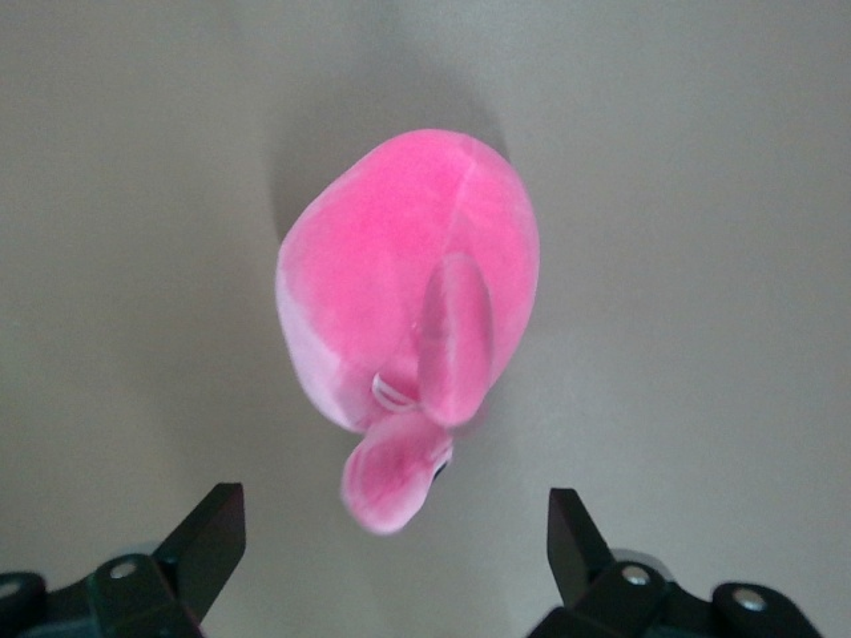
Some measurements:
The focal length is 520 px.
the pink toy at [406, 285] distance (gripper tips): 92 mm
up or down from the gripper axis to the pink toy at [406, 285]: up
